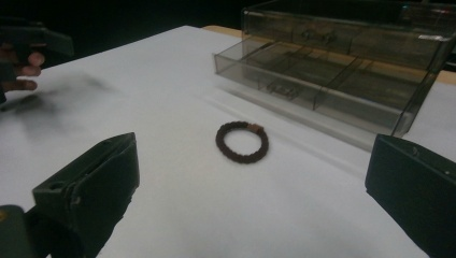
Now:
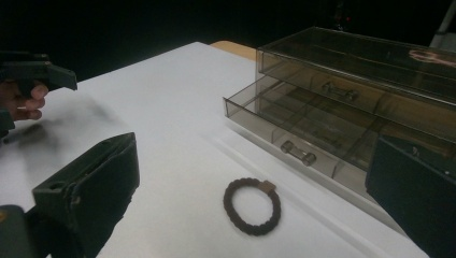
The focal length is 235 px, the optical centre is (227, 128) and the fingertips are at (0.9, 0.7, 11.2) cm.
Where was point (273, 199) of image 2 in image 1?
[261, 136]
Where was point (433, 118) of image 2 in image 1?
[402, 47]
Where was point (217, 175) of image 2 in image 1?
[209, 123]
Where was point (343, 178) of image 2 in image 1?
[325, 108]
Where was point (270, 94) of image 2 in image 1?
[258, 55]
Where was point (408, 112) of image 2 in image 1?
[379, 45]
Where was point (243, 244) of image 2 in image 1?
[234, 171]
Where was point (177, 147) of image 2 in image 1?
[171, 106]
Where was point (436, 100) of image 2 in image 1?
[402, 29]
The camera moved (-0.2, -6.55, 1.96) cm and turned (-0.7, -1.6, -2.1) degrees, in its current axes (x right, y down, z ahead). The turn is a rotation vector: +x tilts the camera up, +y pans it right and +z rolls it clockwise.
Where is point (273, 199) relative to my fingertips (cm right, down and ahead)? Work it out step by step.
Same point in image 1: (261, 136)
Lens distortion: small
Corrected for the turn = (261, 136) rotated by (0.7, 1.6, 2.1) degrees = (267, 135)
Shift in y = 135 - 199 = -64 px
Pixels from centre = 135 - 128 = 7 px
Depth = (focal length · move down - pixels from centre · move ahead) / shift = (235 · (-6.55) - 7 · 1.96) / (-64) = (-1539.25 - 13.72) / (-64) = -1552.97 / (-64) = 24.3 cm
Right of the camera = (x - centre x) · depth / focal length = (273 - 227) · 24.3 / 235 = 4.8 cm
Down from the camera = (y - centre y) · depth / focal length = (199 - 128) · 24.3 / 235 = 7.3 cm
Offset = (right, down, depth) - fingertips = (4.8, 7.3, 24.3) - (0.9, 0.7, 11.2) = (3.9, 6.6, 13.1) cm
Would the fingertips close on that exact spot? no
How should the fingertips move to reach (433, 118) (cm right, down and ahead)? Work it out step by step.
Same point in image 1: (402, 47)
Lens distortion: small
Corrected for the turn = (402, 47) rotated by (0.7, 1.6, 2.1) degrees = (416, 49)
Shift in y = 49 - 118 = -69 px
Pixels from centre = 49 - 128 = -79 px
Depth = (focal length · move down - pixels from centre · move ahead) / shift = (235 · (-6.55) - (-79) · 1.96) / (-69) = (-1539.25 - (-154.84)) / (-69) = -1384.41 / (-69) = 20.1 cm
Right of the camera ≈ 17.9 cm
Down from the camera ≈ -0.9 cm
Offset = (right, down, depth) - fingertips = (17.9, -0.9, 20.1) - (0.9, 0.7, 11.2) = (17.0, -1.6, 8.9) cm
Would the fingertips close on that exact spot? no
